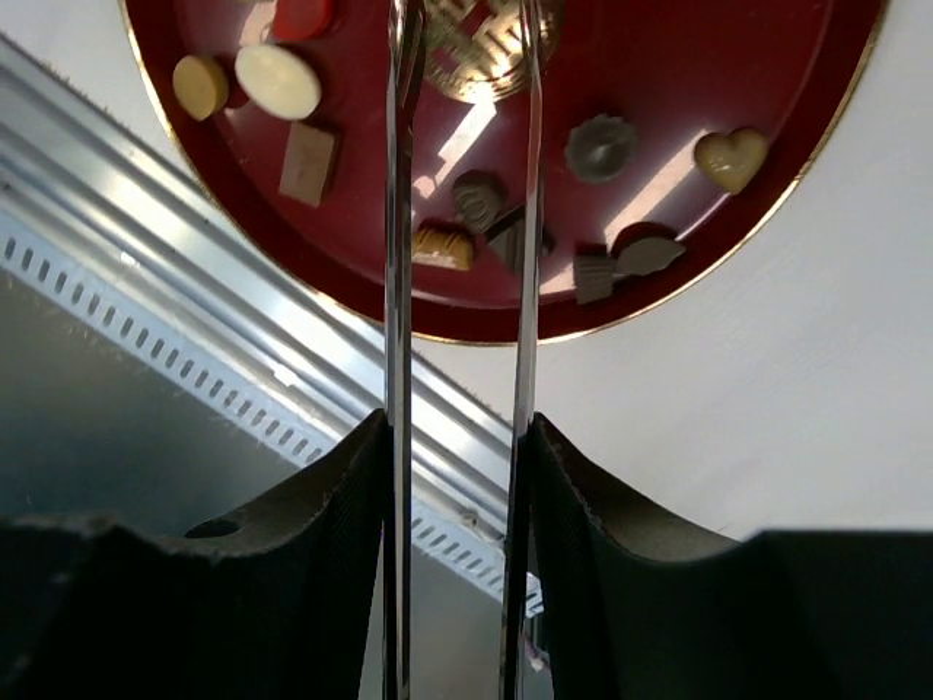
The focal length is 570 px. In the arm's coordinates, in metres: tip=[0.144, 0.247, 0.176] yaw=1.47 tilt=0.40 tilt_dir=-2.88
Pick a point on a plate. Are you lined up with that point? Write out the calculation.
Plate: pixel (685, 69)
Where the gripper would land: (509, 243)
Error right in the picture ≈ 0.072 m
Error up in the picture ≈ 0.077 m
Picture right, in the arm's axes = (cos(yaw), sin(yaw)) = (cos(1.47), sin(1.47)) = (0.101, 0.995)
Picture up, in the arm's axes = (-sin(yaw), cos(yaw)) = (-0.995, 0.101)
Move = error right × picture right + error up × picture up = 0.072 × (0.101, 0.995) + 0.077 × (-0.995, 0.101) = (-0.069, 0.079) m
New position = tip + move = (0.144, 0.247) + (-0.069, 0.079) = (0.075, 0.326) m
Length of the move = √((-0.069)² + 0.079²) = 0.105 m
Lined up (within 0.02 m)? 0.105 ≥ 0.02, so no
